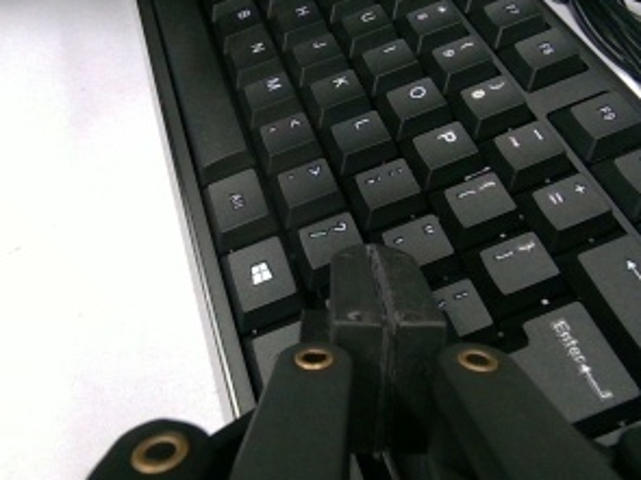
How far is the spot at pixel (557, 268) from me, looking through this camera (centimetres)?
It's roughly 11.1 cm from the lens.
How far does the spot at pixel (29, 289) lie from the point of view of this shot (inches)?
The depth is 5.8 in.
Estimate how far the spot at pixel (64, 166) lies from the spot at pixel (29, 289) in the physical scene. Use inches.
Estimated: 1.9 in.
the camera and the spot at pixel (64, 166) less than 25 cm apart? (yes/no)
Yes
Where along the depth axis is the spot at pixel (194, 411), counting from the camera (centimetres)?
The depth is 12.0 cm.
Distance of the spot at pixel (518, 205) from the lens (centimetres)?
12.0 cm.
